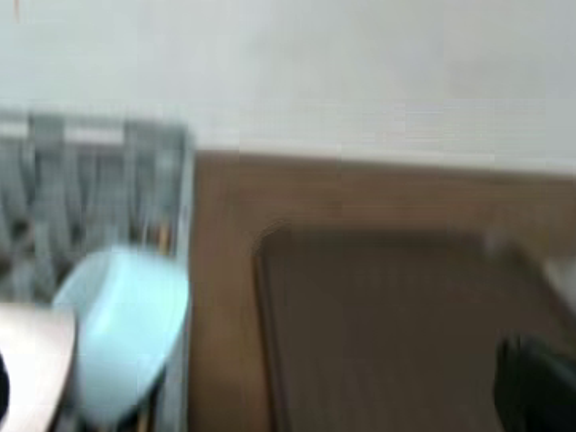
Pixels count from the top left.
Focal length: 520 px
Going 10 centimetres along the direction the fingers point: short of the bowls at pixel (120, 333) still? Write 1 for yes and 0 for no. -> 1
Determine the left-right offset of the bowls at pixel (120, 333) from the fingertips. -> left: 7.2 centimetres
